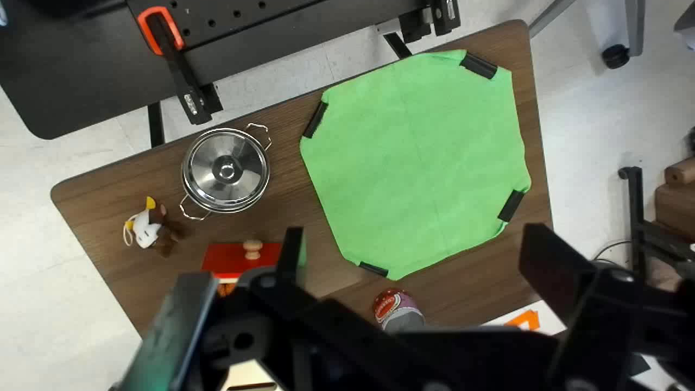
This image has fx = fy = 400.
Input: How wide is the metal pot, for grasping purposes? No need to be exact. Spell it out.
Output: one hundred millimetres
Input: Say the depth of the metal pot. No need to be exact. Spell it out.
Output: four hundred seventy-four millimetres
